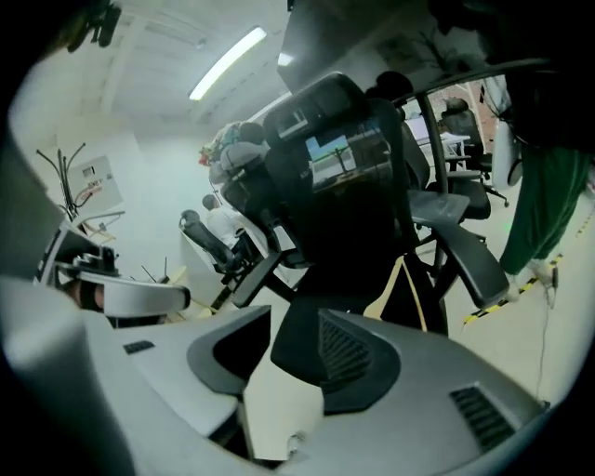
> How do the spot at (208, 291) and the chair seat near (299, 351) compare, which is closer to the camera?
the chair seat near (299, 351)
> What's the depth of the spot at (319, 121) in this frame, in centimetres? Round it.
39 centimetres
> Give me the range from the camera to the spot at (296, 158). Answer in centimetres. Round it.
49 centimetres
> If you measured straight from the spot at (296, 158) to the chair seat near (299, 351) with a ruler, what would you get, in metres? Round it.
0.65 metres
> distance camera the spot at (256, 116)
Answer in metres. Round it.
1.53 metres
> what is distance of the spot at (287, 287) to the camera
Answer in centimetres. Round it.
56 centimetres
